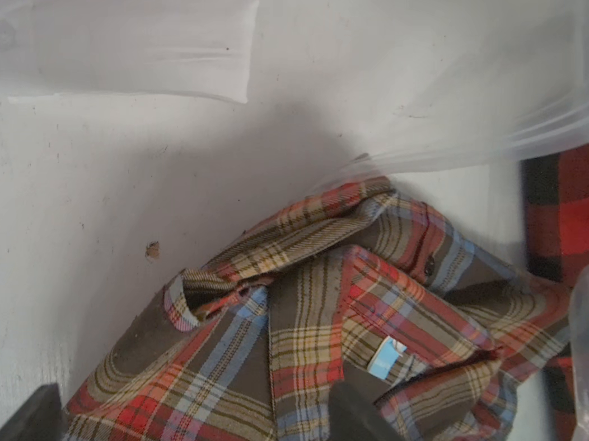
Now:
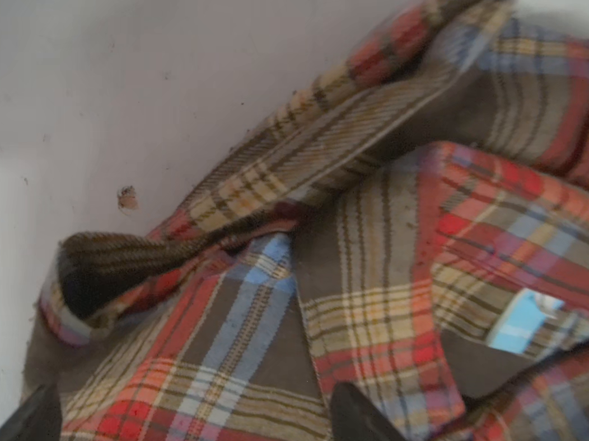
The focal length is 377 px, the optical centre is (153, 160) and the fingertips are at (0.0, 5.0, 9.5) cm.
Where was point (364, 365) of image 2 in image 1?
[299, 380]
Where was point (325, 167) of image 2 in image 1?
[309, 252]
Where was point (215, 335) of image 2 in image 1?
[211, 351]
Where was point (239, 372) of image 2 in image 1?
[221, 380]
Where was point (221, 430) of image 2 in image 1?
[202, 425]
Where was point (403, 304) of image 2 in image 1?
[326, 339]
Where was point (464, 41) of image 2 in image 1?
[375, 208]
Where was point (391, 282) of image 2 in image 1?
[321, 323]
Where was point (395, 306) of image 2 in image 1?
[321, 339]
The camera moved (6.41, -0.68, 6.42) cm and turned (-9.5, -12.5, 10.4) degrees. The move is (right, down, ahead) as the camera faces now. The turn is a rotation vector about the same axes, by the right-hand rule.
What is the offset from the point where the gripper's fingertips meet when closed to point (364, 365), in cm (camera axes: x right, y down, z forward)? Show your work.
Match in image 1: (299, 380)
Lens distortion: small, but non-square pixels can throw off triangulation
Depth ≈ 12.3 cm
Right of the camera ≈ 6.9 cm
Down from the camera ≈ 6.3 cm
Offset = (right, down, depth) - fingertips = (6.9, 6.3, 12.3) - (0.0, 5.0, 9.5) = (6.9, 1.3, 2.8) cm
Between the fingers? no
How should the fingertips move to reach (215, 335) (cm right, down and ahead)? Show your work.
Match in image 1: (211, 351)
Lens distortion: small
Without the rotation = (211, 351) rotated by (9.5, 12.5, -10.4) degrees = (321, 267)
Disparity in x = 321 - 215 = 106 px
Pixels from centre = 321 - 153 = 168 px
Depth = (focal length × move right - pixels from centre × move ahead) / disparity = (377 × 6.41 - 168 × 6.42) / 106 = (2416.57 - 1078.56) / 106 = 1338.01 / 106 = 12.6 cm
Right of the camera ≈ 2.1 cm
Down from the camera ≈ 5.5 cm
Offset = (right, down, depth) - fingertips = (2.1, 5.5, 12.6) - (0.0, 5.0, 9.5) = (2.1, 0.5, 3.1) cm
Between the fingers? no
